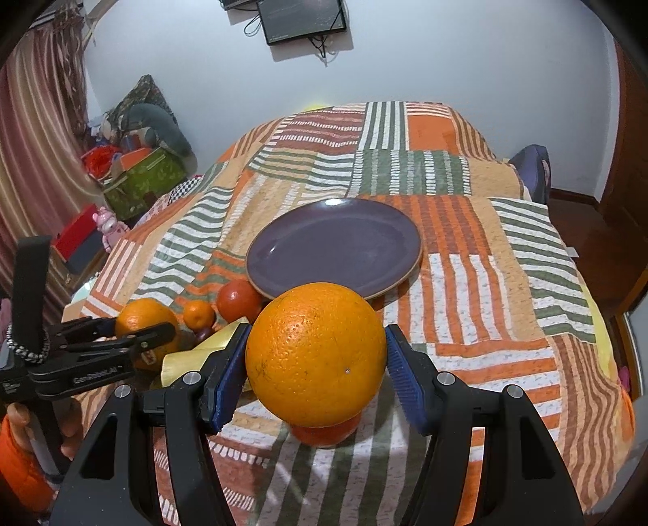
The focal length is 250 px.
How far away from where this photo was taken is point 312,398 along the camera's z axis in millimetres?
81

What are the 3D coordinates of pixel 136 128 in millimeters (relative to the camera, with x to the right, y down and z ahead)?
(-1119, -873, 1072)

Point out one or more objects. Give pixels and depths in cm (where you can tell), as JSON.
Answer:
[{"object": "purple plate", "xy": [335, 247], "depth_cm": 28.8}, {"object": "small mandarin", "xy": [199, 313], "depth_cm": 23.0}, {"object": "striped patchwork quilt", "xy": [465, 283], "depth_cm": 21.0}, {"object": "red fruit", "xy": [324, 435], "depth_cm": 11.9}, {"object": "screen", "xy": [301, 18]}]

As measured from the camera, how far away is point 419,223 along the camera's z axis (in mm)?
288

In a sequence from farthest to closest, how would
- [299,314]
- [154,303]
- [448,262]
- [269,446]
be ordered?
[448,262] → [154,303] → [269,446] → [299,314]

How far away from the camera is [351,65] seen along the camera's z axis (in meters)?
0.924

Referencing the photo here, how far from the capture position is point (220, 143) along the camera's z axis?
4.425 feet

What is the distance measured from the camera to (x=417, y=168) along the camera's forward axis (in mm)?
396

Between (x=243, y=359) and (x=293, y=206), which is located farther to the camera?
(x=293, y=206)

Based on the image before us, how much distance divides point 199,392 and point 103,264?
1.071 meters

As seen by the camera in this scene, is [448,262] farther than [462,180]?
No

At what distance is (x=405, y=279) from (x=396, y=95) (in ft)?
3.975

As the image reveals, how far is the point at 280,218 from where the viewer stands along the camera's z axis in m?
0.332

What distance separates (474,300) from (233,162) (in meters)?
0.541

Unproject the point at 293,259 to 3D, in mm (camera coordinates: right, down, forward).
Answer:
(-27, -10, 284)

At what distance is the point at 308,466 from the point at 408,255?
202mm

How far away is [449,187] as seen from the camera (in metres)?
0.374

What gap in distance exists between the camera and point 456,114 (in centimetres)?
49.6
